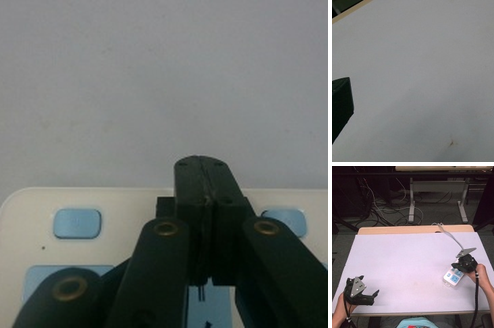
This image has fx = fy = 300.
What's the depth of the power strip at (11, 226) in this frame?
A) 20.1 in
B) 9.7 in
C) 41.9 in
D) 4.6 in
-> D)
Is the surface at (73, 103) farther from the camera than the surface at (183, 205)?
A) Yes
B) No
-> A)
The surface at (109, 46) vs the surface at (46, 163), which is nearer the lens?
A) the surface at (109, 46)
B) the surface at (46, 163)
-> B)
